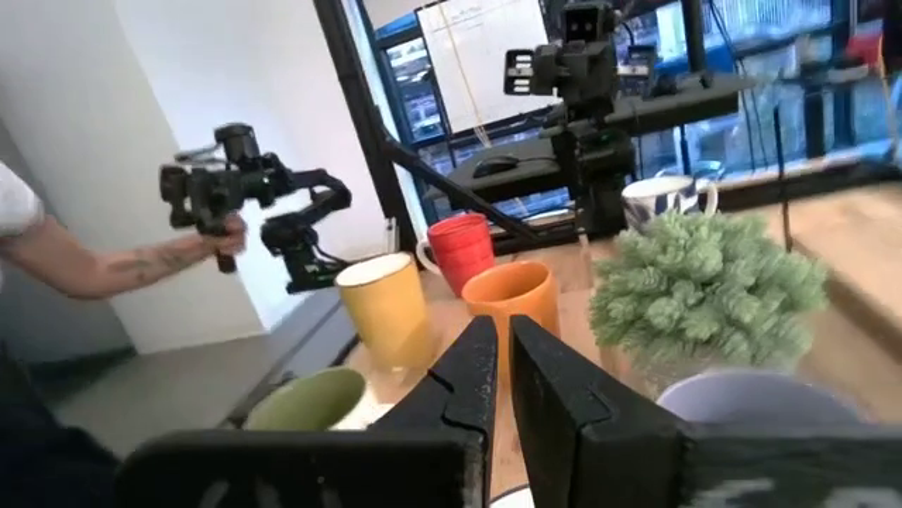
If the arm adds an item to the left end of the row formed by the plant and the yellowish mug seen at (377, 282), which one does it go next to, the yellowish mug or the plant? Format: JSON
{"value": "the yellowish mug"}
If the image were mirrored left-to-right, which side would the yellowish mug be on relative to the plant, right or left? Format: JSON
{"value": "right"}
